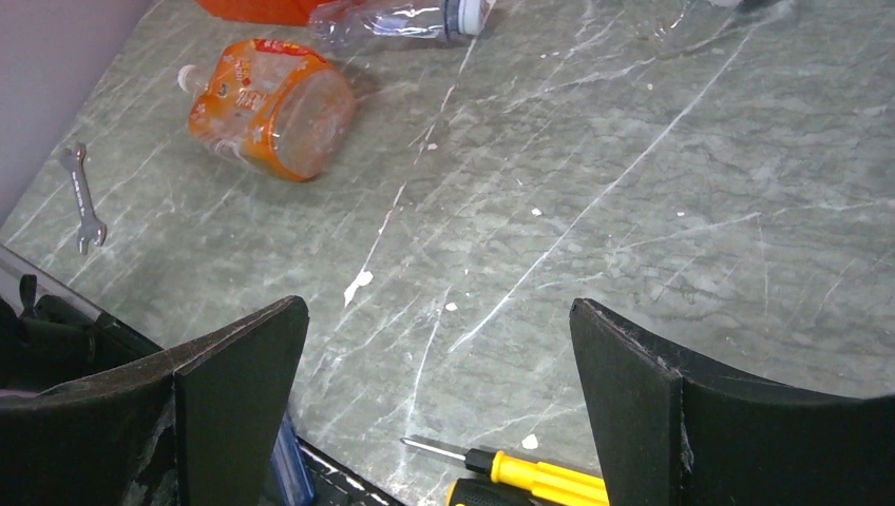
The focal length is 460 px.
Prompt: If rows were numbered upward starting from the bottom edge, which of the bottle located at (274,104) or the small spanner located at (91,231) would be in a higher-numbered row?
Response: The bottle.

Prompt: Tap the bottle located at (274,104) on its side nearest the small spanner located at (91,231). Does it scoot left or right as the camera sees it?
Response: Right.

